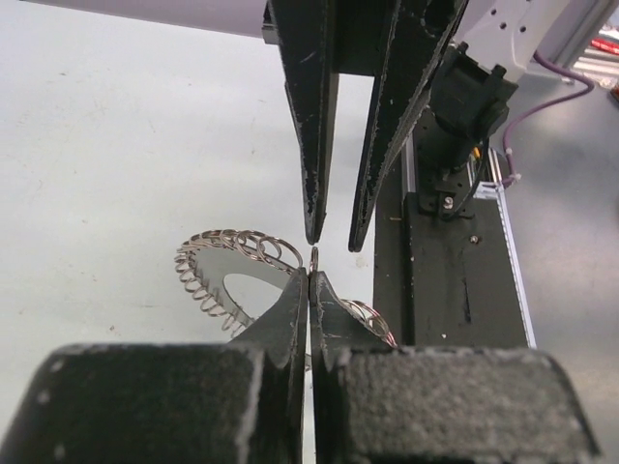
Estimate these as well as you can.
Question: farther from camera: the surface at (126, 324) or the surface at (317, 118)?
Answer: the surface at (126, 324)

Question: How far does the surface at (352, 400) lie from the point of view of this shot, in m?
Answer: 0.033 m

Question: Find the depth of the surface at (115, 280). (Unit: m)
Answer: 0.380 m

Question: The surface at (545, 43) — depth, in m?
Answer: 0.675 m

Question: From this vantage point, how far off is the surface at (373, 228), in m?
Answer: 0.453 m

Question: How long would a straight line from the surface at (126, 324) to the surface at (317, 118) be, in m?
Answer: 0.318 m

